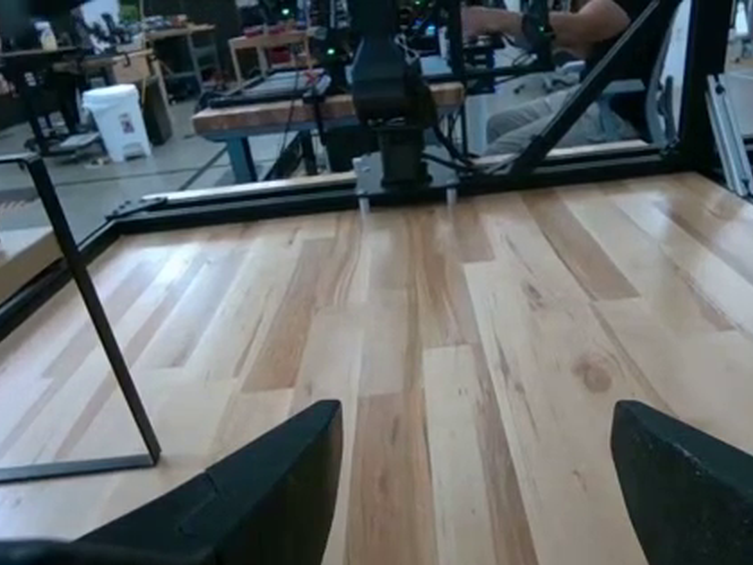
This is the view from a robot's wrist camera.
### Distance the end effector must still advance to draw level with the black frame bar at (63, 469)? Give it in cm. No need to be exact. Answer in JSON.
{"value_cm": 20}

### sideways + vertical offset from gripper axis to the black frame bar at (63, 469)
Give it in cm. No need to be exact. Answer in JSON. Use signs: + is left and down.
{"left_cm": 23, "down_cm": 14}

